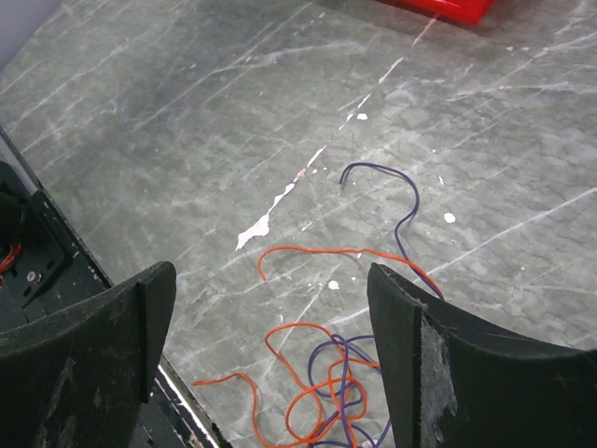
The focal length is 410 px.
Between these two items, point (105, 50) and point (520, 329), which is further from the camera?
point (105, 50)

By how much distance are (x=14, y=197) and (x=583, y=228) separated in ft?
1.697

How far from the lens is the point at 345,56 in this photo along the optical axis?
36.4 centimetres

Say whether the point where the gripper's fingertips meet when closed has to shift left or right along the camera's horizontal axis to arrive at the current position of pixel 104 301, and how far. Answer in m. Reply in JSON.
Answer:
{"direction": "left", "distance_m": 0.038}

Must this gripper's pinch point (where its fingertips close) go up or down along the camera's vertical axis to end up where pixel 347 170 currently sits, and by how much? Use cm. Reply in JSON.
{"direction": "up", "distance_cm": 6.1}

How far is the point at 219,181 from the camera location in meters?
0.365

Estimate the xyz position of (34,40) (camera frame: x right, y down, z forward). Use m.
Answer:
(-0.379, -0.263, 0.562)

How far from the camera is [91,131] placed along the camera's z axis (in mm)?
451

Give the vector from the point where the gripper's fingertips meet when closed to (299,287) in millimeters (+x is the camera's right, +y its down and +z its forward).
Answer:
(11, 30, 158)

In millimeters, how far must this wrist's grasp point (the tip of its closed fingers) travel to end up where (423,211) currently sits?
179

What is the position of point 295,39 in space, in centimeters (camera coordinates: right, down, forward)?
(-0.3, -17.9, 39.1)

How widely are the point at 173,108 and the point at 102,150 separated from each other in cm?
9.6

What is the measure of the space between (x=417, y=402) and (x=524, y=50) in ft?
1.023

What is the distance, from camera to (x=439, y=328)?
8.4 cm

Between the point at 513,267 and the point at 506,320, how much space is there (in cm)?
3.4

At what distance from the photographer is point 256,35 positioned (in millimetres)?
412

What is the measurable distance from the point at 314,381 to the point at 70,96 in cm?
44.8

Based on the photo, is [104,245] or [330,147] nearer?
[330,147]

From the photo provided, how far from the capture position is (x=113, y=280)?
37.0cm

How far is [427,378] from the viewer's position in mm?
87

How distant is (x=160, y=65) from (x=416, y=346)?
44.9cm

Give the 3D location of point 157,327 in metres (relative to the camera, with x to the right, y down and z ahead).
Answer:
(-0.044, 0.032, 0.126)

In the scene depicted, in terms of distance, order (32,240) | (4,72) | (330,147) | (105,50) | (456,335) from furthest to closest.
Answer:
(4,72) > (105,50) > (32,240) > (330,147) > (456,335)

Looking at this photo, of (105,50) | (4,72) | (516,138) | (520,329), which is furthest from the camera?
(4,72)

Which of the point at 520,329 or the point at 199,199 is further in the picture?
the point at 199,199

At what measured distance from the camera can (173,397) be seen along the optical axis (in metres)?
0.311

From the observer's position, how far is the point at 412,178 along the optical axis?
305 mm
